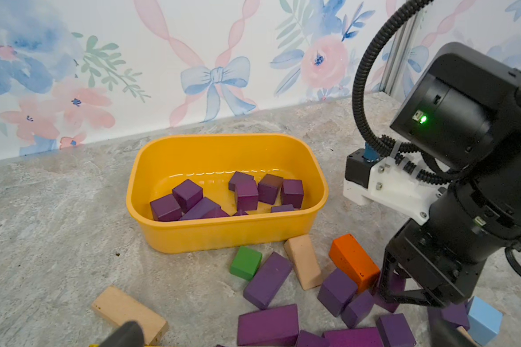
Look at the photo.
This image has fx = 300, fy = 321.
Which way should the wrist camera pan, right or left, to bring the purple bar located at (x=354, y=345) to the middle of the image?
Right

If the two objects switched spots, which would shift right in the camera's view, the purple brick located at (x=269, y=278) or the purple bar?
The purple brick

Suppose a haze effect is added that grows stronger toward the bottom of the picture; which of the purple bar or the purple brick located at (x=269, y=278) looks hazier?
The purple bar

